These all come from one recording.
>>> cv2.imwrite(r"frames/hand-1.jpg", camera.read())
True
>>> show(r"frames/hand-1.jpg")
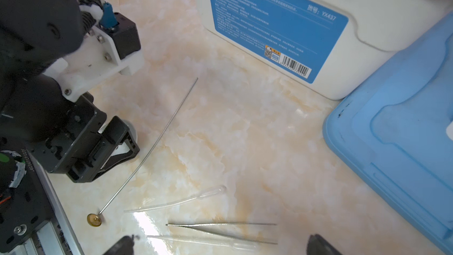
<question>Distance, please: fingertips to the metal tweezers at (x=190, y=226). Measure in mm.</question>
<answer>153 millimeters.</answer>
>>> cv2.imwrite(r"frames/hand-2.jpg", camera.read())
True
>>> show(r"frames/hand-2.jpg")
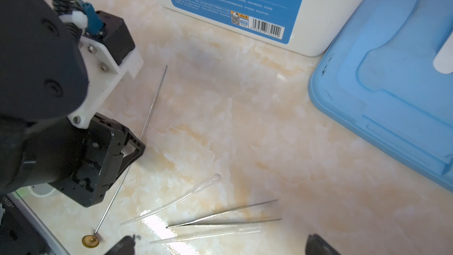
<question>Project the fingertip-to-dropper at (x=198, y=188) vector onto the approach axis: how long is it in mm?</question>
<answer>121 millimeters.</answer>
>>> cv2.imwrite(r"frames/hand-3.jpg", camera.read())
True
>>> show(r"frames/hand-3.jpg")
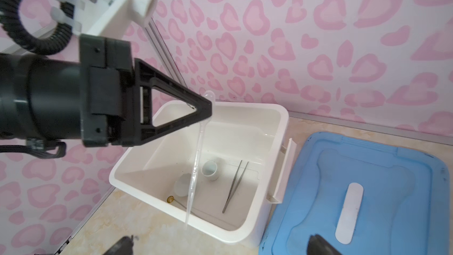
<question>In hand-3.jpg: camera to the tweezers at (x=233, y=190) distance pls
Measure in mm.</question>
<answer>448 millimeters.</answer>
